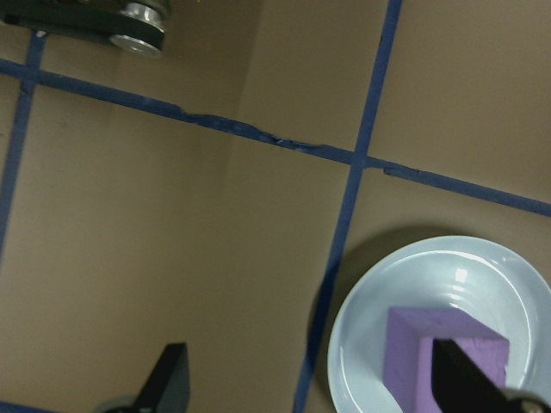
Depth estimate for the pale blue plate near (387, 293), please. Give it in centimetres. 31.0 cm
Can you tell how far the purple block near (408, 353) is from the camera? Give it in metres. 0.279 m
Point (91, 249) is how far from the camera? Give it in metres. 0.295 m
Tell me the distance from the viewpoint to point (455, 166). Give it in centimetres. 31.2 cm
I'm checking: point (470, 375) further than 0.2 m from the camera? No
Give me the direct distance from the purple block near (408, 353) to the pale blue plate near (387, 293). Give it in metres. 0.047 m
